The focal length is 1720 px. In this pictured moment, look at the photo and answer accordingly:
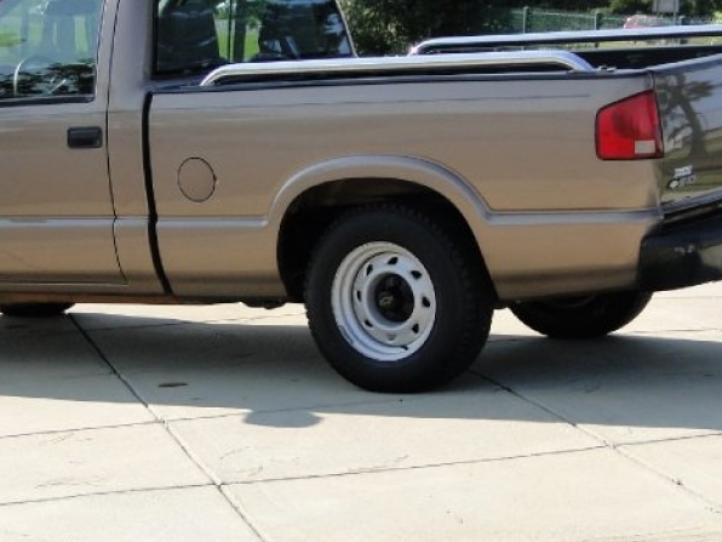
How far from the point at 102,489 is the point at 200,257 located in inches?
70.6

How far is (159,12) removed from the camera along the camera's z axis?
27.3 ft

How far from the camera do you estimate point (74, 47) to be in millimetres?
8295

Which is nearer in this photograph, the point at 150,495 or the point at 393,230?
the point at 150,495

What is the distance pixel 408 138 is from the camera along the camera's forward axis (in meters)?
7.45

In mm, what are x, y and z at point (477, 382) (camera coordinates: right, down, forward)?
(548, 524, 8139)

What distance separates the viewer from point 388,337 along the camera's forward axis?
7.87 metres

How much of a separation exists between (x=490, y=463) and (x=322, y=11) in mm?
3292

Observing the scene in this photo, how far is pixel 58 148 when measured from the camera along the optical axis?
8149mm

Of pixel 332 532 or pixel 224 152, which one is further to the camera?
pixel 224 152

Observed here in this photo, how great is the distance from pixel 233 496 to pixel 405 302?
176cm

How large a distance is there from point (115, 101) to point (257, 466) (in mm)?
2171

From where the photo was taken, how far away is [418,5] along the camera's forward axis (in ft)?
108

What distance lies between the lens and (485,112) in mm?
7283

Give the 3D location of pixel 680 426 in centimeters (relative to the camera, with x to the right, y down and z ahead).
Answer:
(132, 64, 721)

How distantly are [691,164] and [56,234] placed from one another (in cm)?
300

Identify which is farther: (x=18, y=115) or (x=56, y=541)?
(x=18, y=115)

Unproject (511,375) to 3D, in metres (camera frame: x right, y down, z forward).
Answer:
(0.72, 0.50, 8.35)

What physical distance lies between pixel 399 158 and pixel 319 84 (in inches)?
20.3

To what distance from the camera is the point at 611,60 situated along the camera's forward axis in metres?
8.98

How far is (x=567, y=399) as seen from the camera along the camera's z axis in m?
7.78
